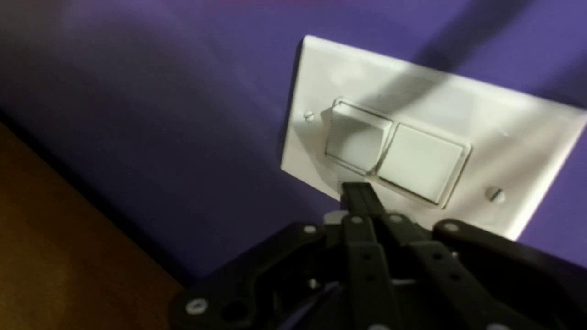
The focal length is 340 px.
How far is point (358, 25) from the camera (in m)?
0.16
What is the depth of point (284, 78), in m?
0.19
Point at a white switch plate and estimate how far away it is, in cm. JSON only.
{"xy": [520, 129], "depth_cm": 12.6}
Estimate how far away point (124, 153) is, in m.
0.33
